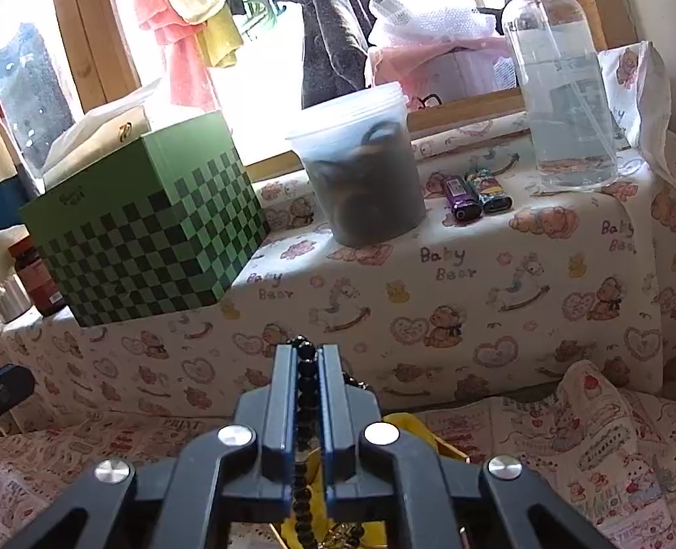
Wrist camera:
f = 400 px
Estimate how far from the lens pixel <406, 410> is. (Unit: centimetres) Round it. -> 33 centimetres
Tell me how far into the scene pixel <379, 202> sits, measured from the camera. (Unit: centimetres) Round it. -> 27 centimetres
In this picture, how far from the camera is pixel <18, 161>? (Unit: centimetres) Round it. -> 36 centimetres
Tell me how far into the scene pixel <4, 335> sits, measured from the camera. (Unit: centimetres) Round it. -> 42 centimetres
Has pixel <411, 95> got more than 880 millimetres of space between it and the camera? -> No
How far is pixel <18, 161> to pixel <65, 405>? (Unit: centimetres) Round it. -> 34 centimetres
